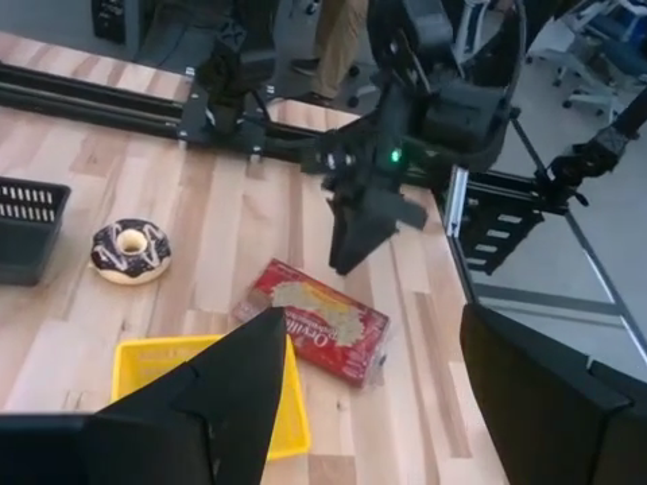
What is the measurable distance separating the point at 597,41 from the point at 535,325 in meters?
3.156

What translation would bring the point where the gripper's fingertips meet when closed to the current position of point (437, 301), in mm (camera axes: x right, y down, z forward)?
(142, 60, 482)

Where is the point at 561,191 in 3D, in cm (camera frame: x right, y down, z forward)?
(44.2, -9.4, 79.1)

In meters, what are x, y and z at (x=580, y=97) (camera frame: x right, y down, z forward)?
(2.187, -1.234, 3.617)

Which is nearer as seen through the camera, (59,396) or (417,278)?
(59,396)

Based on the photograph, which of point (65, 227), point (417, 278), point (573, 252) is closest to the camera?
point (65, 227)

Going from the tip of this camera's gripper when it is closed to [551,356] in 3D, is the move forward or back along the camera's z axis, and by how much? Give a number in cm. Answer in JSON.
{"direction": "back", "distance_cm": 3.4}

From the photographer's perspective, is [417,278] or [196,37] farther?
[196,37]

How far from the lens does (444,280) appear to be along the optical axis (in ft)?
2.037

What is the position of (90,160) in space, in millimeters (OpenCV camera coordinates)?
(-312, -110, 596)

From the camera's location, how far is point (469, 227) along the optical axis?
0.825 m

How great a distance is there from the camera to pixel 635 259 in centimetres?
238.0

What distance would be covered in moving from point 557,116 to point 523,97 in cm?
30.9

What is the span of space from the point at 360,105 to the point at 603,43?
250.7 cm

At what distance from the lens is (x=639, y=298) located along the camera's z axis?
2.147m

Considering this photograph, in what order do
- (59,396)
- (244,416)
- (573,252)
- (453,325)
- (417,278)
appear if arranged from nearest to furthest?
(244,416)
(59,396)
(453,325)
(417,278)
(573,252)

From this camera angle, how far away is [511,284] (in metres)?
1.964

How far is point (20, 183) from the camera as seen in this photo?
0.471 meters

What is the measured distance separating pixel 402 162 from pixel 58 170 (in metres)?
0.439

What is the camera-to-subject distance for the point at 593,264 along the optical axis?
224.0cm

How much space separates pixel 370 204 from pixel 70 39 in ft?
8.369

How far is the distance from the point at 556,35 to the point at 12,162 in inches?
184.88

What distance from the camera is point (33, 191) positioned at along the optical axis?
477 mm

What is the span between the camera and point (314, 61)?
2.757 metres

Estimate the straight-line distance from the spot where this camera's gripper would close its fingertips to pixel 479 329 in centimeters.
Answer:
2.5

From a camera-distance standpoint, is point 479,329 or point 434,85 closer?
point 479,329

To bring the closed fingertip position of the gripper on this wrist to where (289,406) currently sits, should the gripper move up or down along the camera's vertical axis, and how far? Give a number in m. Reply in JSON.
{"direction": "down", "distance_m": 0.130}
